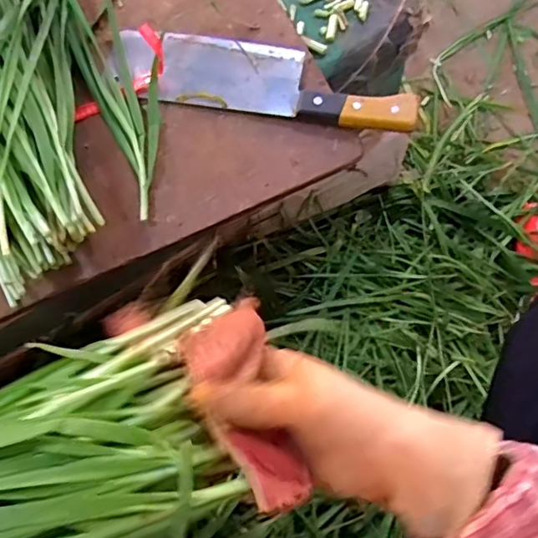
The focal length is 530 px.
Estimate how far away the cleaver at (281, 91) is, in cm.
45.4
